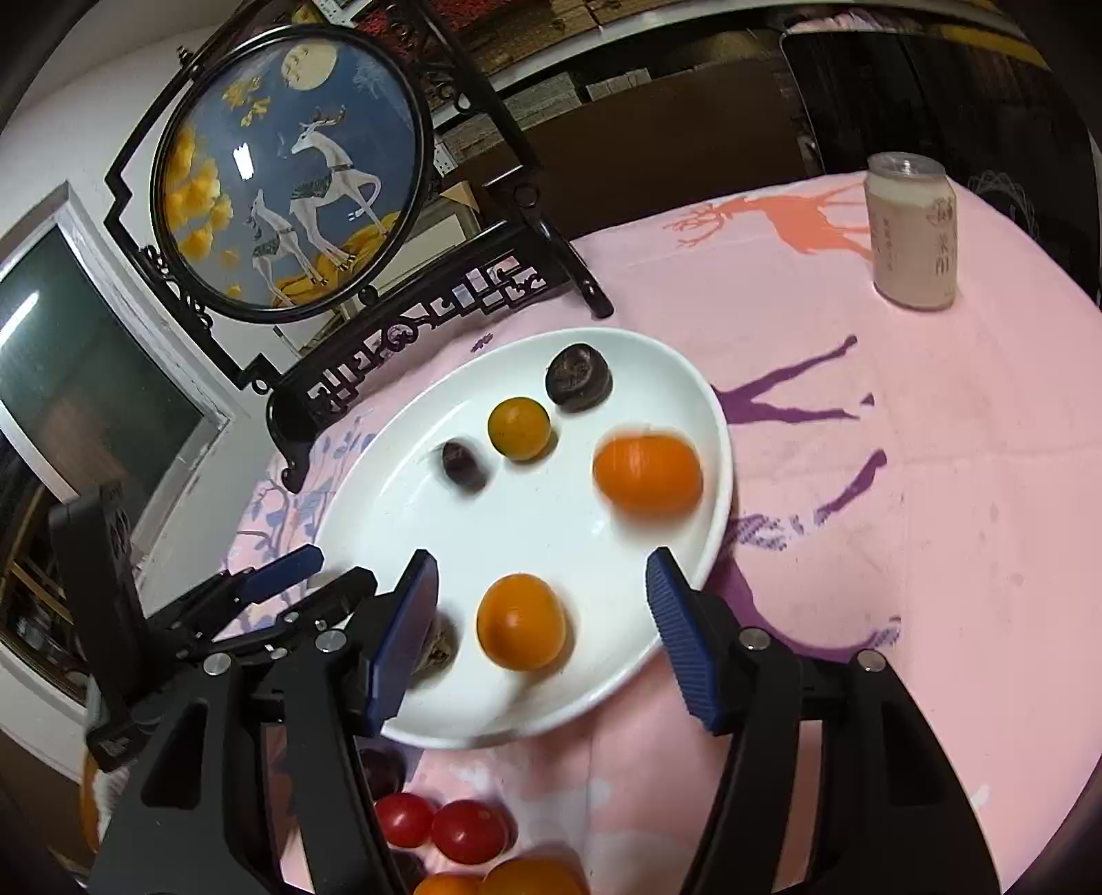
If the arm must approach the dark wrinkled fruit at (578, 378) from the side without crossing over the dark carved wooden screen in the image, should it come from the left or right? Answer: Right
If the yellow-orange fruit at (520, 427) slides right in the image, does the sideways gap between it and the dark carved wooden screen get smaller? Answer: No
